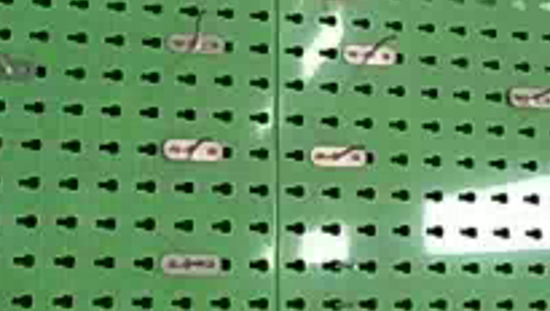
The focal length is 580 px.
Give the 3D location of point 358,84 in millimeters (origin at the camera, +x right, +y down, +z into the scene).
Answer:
(115, -100, 843)

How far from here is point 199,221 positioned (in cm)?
75.5

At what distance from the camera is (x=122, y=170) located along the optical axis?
2.445 feet

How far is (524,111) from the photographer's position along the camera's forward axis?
0.894 m

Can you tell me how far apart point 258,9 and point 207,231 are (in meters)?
0.324

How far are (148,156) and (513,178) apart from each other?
521 mm

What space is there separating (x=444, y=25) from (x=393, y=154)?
216 mm

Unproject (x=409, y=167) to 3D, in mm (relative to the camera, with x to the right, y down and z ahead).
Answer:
(186, 18, 836)

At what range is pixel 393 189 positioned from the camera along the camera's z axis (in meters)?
0.823

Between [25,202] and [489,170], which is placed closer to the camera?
[25,202]

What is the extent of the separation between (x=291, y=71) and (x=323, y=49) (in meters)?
0.060

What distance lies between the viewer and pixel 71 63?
760mm

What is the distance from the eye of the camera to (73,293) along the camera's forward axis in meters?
0.699

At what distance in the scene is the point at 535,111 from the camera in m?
0.897

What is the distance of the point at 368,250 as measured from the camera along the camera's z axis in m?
0.798

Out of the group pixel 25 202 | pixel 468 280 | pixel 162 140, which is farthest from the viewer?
pixel 468 280

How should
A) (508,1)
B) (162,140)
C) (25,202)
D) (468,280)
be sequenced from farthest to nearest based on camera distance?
(508,1), (468,280), (162,140), (25,202)

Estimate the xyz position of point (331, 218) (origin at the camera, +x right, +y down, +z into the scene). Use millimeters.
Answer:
(75, 86, 795)

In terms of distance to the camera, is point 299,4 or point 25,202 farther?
point 299,4

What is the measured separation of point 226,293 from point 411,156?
0.324 metres

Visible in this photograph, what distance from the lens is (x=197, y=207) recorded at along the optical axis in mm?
757

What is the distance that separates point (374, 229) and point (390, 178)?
7.5 centimetres
